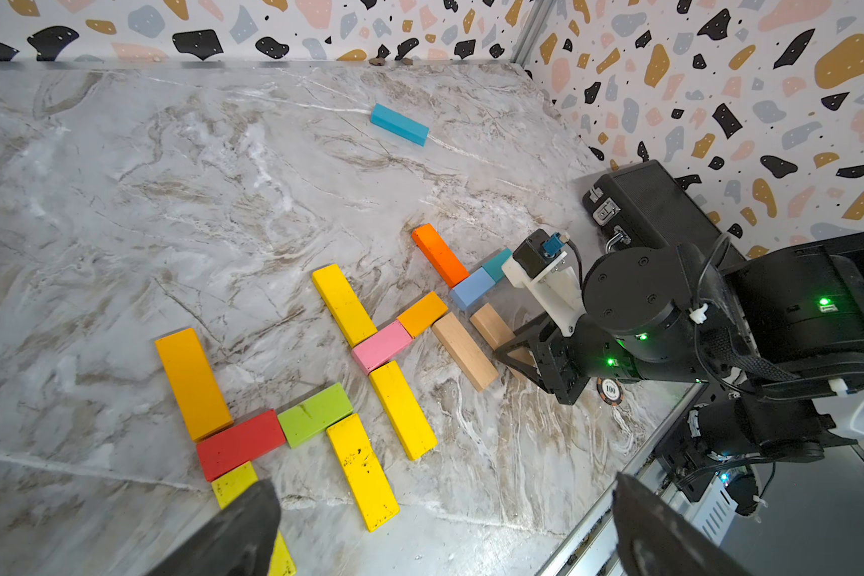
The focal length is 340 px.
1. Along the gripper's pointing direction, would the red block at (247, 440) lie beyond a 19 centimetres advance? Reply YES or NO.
NO
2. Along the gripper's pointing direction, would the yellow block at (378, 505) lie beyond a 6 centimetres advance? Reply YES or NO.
YES
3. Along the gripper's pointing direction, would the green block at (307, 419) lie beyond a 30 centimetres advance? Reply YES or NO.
NO
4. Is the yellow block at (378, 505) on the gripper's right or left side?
left
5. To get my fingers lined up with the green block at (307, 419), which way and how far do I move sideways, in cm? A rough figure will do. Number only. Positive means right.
-12
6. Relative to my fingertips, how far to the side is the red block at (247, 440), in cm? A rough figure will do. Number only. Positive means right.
-16
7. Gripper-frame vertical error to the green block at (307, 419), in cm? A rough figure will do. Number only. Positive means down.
14
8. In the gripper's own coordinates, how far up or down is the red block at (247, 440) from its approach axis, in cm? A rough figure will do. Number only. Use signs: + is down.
13
